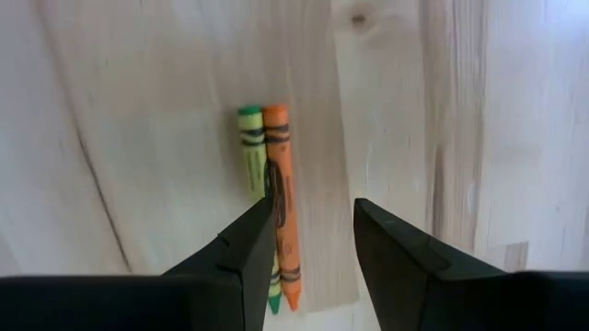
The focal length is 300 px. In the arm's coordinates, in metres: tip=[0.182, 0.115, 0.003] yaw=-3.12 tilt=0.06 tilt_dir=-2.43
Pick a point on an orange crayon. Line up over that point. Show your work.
Orange crayon: at (277, 130)
Spot straight below the gripper: (316, 199)
Error right in the image ≈ -0.015 m
Error up in the image ≈ 0.030 m
Image right, in the arm's axes = (cos(yaw), sin(yaw)) = (cos(-3.12), sin(-3.12)) = (-1.000, -0.022)
Image up, in the arm's axes = (-sin(yaw), cos(yaw)) = (0.022, -1.000)
Move = error right · image right + error up · image up = -0.015 · (-1.000, -0.022) + 0.030 · (0.022, -1.000) = (0.016, -0.030) m
Target = tip + move = (0.182, 0.115) + (0.016, -0.030) = (0.198, 0.085) m
Length of the move = √(0.016² + (-0.030)²) = 0.034 m
Lined up already (within 0.02 m)? 0.034 ≥ 0.02, so no
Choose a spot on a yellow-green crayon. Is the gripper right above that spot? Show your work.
Yellow-green crayon: at (250, 119)
Spot straight below the gripper: (316, 199)
Error right in the image ≈ -0.024 m
Error up in the image ≈ 0.035 m
Image right, in the arm's axes = (cos(yaw), sin(yaw)) = (cos(-3.12), sin(-3.12)) = (-1.000, -0.022)
Image up, in the arm's axes = (-sin(yaw), cos(yaw)) = (0.022, -1.000)
Move = error right · image right + error up · image up = -0.024 · (-1.000, -0.022) + 0.035 · (0.022, -1.000) = (0.025, -0.034) m
Target = tip + move = (0.182, 0.115) + (0.025, -0.034) = (0.207, 0.081) m
Length of the move = √(0.025² + (-0.034)²) = 0.042 m
Lined up (within 0.02 m)? 0.042 ≥ 0.02, so no
